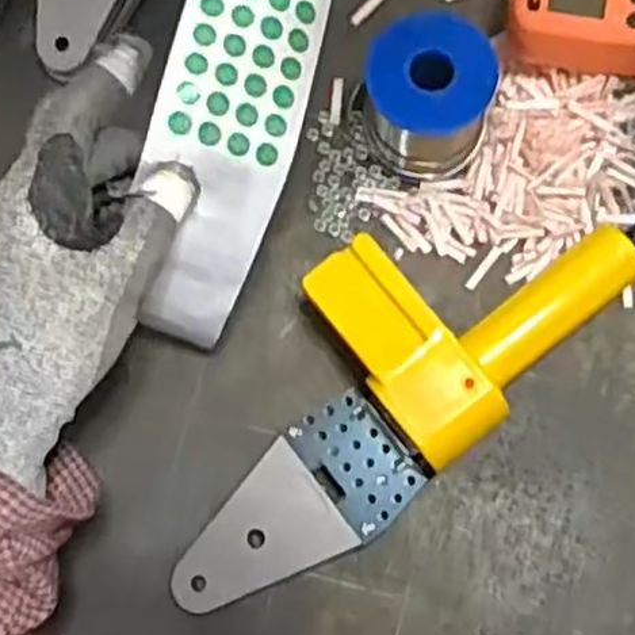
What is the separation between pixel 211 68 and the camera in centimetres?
37.1

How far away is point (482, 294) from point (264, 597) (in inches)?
7.88

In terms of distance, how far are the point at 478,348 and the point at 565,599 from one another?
138 millimetres

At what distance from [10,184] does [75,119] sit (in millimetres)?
37

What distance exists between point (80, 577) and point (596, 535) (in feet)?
0.879

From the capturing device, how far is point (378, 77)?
43.8 cm

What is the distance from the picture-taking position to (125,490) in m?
0.448

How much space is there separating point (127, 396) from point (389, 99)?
20.7 centimetres

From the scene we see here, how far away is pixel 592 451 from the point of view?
1.453ft

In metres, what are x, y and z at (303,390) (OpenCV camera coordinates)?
(-0.007, 0.040, 0.458)

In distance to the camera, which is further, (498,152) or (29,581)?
(498,152)

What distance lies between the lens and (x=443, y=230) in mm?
470

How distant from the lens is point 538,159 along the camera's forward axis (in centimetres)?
46.4

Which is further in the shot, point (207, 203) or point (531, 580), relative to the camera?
point (531, 580)

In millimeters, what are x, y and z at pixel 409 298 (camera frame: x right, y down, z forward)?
(45, -9, 416)

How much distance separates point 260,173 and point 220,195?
2.0 cm

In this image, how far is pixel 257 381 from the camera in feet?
1.512

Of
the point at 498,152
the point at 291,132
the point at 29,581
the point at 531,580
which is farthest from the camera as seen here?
the point at 498,152

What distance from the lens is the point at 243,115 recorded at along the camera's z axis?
1.229ft

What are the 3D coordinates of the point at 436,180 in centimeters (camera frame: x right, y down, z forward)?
(6.7, -7.6, 47.8)

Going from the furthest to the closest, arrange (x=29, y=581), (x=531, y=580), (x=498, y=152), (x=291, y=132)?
(x=498, y=152) → (x=531, y=580) → (x=291, y=132) → (x=29, y=581)

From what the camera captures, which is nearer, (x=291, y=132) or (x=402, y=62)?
(x=291, y=132)

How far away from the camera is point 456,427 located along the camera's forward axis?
40.3cm
